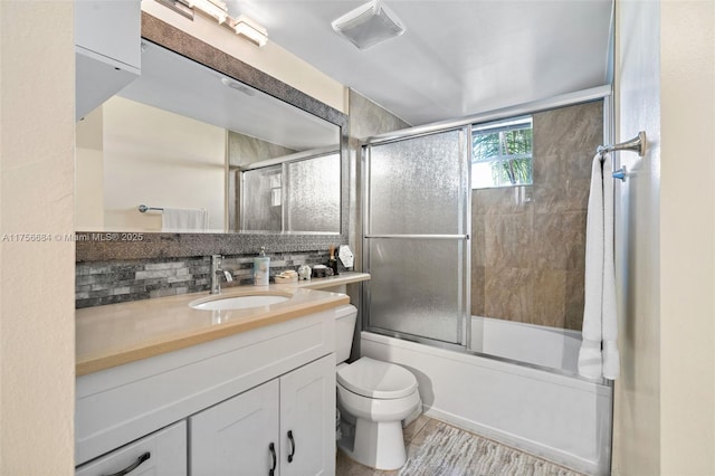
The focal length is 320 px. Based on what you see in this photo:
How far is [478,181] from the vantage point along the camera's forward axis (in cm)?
291

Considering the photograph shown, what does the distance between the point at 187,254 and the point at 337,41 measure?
1495mm

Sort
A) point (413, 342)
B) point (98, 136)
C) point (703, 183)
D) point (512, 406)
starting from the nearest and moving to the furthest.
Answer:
point (703, 183), point (98, 136), point (512, 406), point (413, 342)

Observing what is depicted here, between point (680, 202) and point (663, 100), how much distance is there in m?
0.19

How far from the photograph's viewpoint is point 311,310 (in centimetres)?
118

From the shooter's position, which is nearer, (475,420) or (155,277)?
(155,277)

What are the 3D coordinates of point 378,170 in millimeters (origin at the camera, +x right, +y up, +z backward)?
(161, 527, -2465)

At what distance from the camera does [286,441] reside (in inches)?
43.9

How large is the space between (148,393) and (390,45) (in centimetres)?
208

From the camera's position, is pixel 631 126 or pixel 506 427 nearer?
pixel 631 126

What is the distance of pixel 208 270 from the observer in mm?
1538

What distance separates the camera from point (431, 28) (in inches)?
70.3

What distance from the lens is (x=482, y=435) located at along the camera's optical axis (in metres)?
1.88

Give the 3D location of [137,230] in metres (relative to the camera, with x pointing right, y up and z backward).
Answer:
(-0.91, 0.03, -1.31)

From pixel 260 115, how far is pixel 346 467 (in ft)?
6.45

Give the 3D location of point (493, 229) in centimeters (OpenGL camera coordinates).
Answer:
(120, 7, -279)

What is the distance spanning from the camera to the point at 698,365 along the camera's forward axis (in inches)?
20.1

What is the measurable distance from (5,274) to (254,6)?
1735 millimetres

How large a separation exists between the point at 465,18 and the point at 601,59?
1.06 metres

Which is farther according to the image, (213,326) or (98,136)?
(98,136)

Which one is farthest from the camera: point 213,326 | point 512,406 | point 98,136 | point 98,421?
point 512,406

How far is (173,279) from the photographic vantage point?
55.8 inches

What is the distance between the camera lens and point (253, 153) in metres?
1.76
